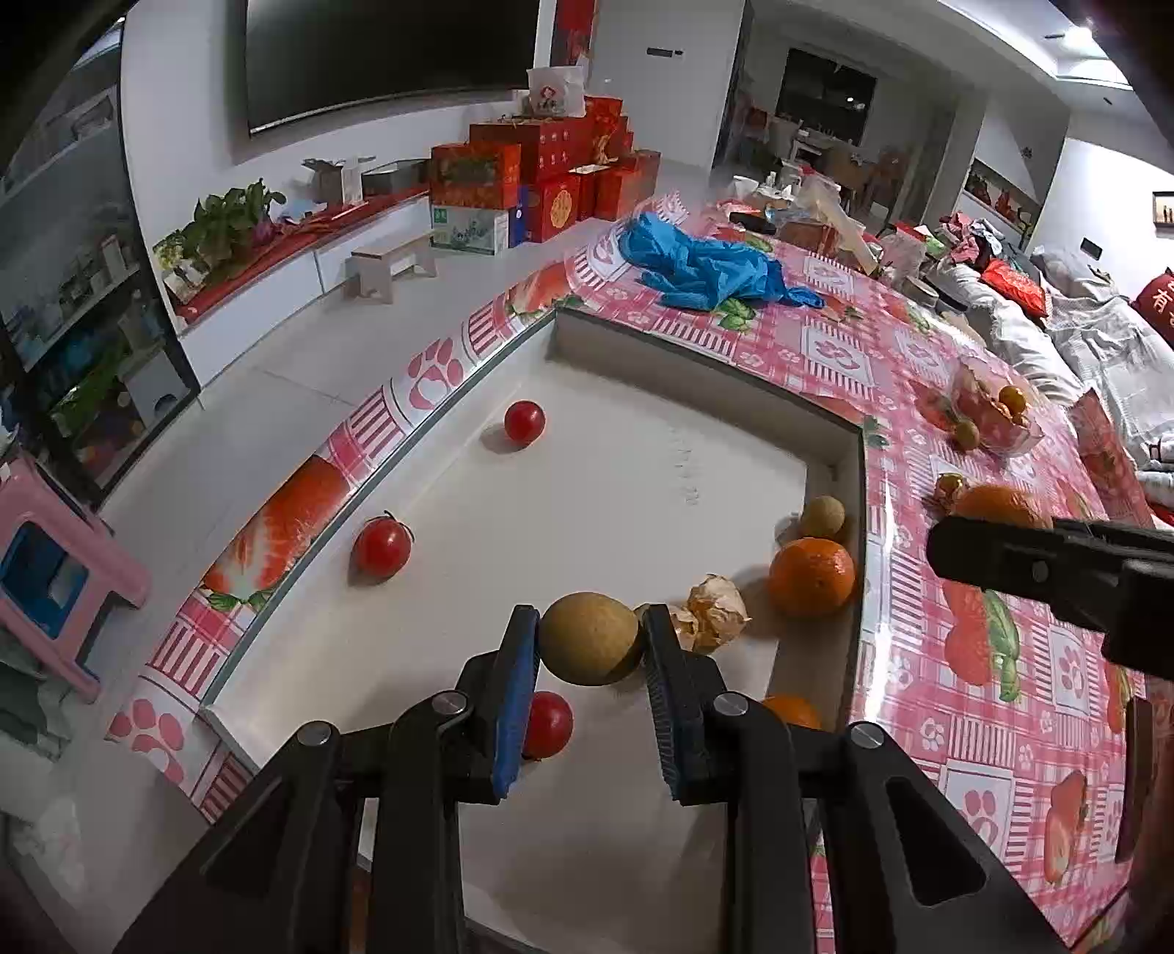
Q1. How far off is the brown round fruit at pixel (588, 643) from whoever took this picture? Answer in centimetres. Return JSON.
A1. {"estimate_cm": 10.3}

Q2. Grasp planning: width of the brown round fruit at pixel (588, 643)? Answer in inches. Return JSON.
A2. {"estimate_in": 1.0}

